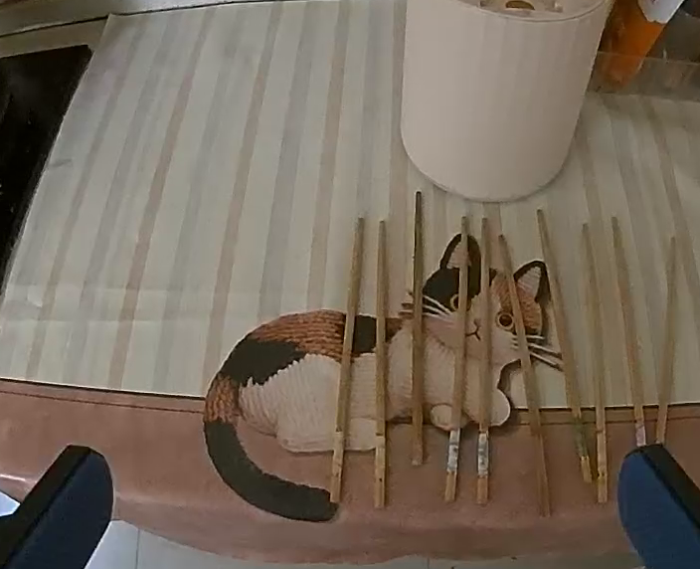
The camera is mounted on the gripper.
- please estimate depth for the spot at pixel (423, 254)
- 0.489 m
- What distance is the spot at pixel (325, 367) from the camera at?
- 0.452 m
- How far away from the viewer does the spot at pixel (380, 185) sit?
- 0.522 m
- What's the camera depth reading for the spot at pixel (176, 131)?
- 0.564 m
